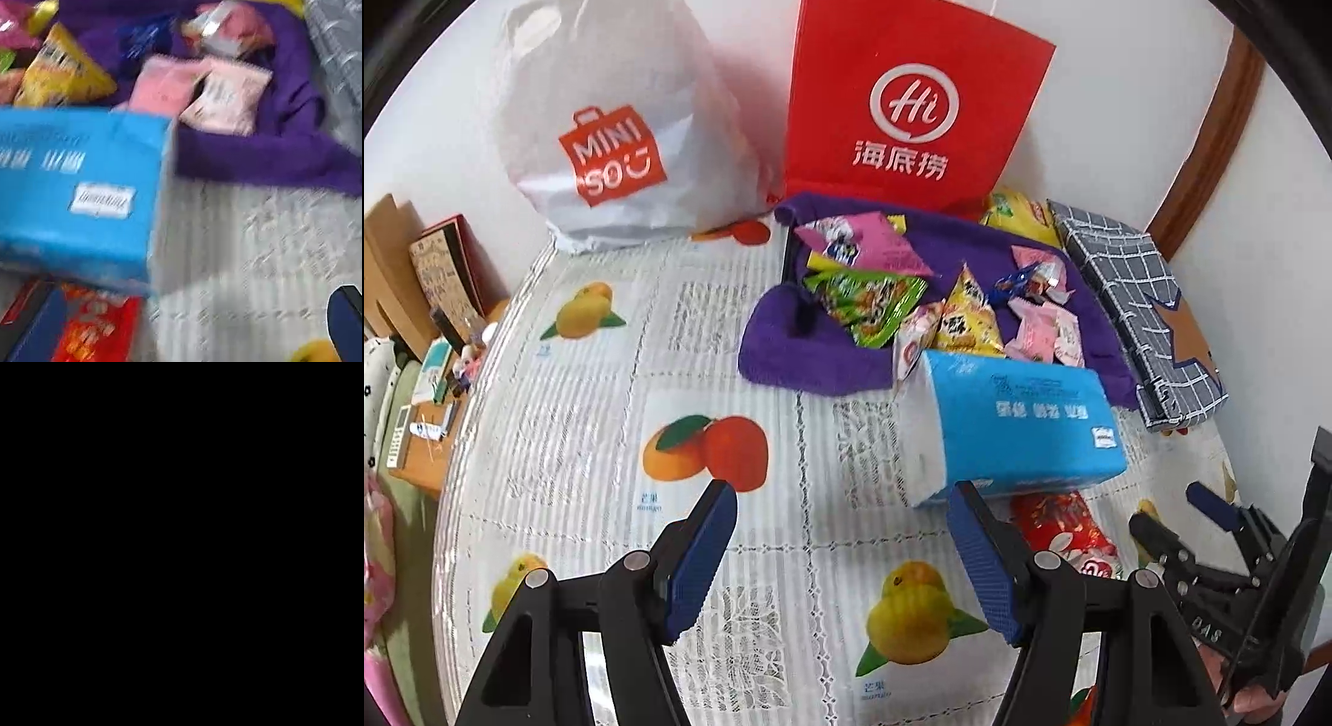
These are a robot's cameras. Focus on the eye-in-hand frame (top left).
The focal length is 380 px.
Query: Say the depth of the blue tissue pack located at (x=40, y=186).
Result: It's roughly 17.0 cm from the lens.
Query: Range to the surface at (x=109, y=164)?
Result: Roughly 17.7 cm from the viewpoint.
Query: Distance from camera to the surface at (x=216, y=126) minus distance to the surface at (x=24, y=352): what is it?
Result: Around 17.9 cm deeper.
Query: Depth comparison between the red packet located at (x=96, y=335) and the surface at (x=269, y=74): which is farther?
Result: The surface at (x=269, y=74), by depth.
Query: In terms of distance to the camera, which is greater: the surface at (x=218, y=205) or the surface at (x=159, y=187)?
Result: the surface at (x=218, y=205)
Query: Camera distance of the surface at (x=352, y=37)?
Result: The surface at (x=352, y=37) sits about 27.0 cm away.
